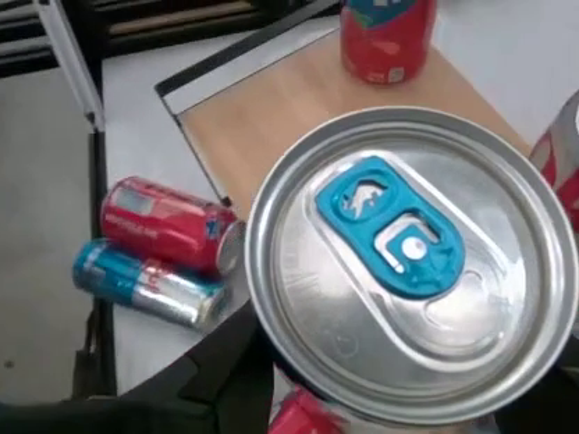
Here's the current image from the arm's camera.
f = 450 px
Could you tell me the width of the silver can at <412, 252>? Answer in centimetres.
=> 5.1cm
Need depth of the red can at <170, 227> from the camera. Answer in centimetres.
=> 39.4cm
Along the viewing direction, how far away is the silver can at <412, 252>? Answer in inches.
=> 2.7in
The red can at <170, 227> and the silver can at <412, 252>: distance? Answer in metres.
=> 0.362m
